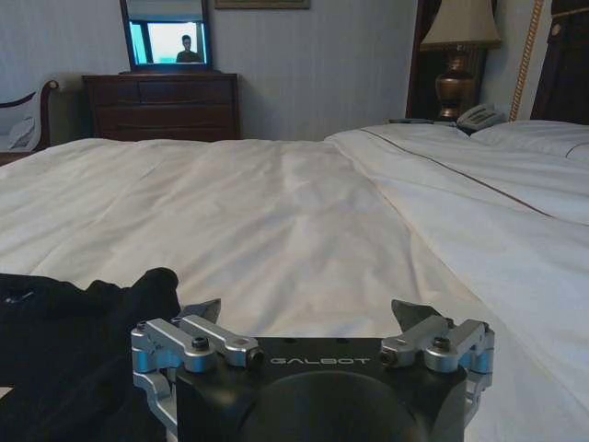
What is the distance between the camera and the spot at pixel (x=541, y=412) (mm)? Maybe 298 millimeters.
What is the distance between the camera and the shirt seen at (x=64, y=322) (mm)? Maybe 400 millimeters.
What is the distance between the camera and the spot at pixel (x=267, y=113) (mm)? Maybe 3324 millimeters.
